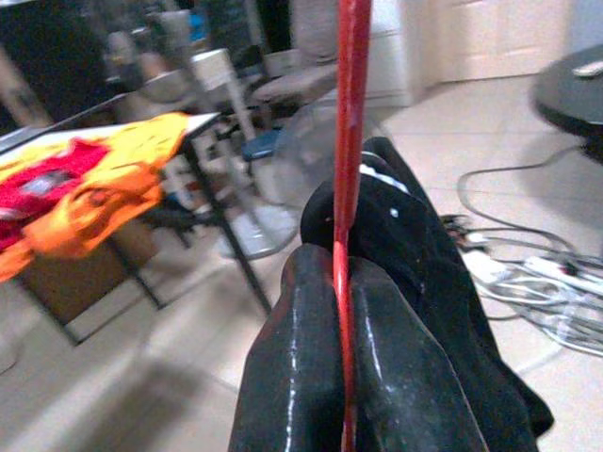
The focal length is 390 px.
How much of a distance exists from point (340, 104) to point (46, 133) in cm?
135.2

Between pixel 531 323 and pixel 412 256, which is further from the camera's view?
pixel 531 323

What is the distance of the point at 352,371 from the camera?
0.201 ft

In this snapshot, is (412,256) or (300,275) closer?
(300,275)

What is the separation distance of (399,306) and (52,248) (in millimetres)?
560

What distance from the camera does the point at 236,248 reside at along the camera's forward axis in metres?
0.897

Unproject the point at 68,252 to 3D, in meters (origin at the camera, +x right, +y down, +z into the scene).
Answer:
(-0.318, 0.035, 0.522)

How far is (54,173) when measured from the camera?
605mm

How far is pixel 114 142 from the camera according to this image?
763 mm

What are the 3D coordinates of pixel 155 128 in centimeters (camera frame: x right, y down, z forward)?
(-29.0, -19.6, 76.2)

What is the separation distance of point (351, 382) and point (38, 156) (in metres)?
0.982

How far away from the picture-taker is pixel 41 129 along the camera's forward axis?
1.168 meters

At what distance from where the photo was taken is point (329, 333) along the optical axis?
0.060m

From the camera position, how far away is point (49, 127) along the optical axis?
1.165m

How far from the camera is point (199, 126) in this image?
0.738 meters

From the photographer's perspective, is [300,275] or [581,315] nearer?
[300,275]
